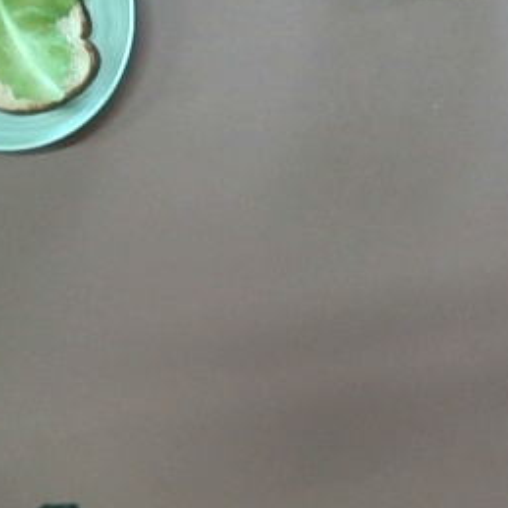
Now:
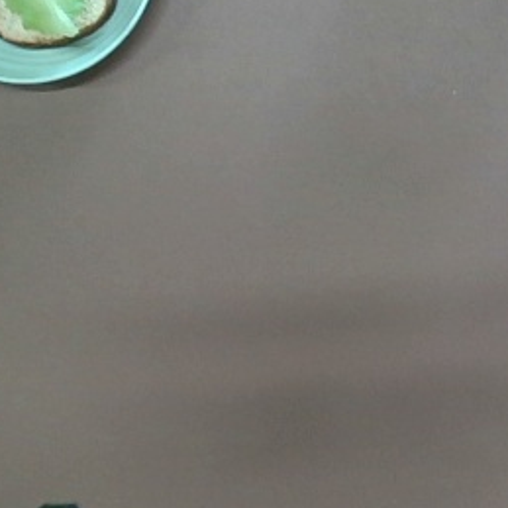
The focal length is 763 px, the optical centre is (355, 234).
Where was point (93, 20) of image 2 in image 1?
[79, 81]
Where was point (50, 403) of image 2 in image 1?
[82, 451]
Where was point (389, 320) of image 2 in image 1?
[398, 336]
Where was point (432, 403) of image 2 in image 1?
[450, 412]
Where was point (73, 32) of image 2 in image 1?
[60, 96]
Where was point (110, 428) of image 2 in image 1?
[142, 470]
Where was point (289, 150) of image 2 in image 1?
[280, 181]
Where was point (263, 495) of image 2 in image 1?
out of view
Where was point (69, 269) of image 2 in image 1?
[86, 321]
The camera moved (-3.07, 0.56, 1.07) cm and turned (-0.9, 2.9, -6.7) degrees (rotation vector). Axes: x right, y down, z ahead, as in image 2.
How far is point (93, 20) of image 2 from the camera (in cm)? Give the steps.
Same point in image 1: (79, 81)
Lens distortion: small
Without the rotation = (79, 81) rotated by (0.9, -2.9, 6.7) degrees = (55, 31)
Shift in x = 55 - 93 = -38 px
Pixels from centre = 55 - 355 = -300 px
Depth = (focal length · move right - pixels from centre · move ahead) / shift = (763 · (-3.07) - (-300) · 1.07) / (-38) = (-2342.41 - (-321)) / (-38) = -2021.41 / (-38) = 53.2 cm
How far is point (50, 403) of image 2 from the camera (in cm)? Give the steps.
Same point in image 1: (82, 451)
Lens distortion: small
Without the rotation = (82, 451) rotated by (0.9, -2.9, 6.7) degrees = (16, 406)
Shift in x = 16 - 50 = -34 px
Pixels from centre = 16 - 355 = -339 px
Depth = (focal length · move right - pixels from centre · move ahead) / shift = (763 · (-3.07) - (-339) · 1.07) / (-34) = (-2342.41 - (-362.73)) / (-34) = -1979.68 / (-34) = 58.2 cm
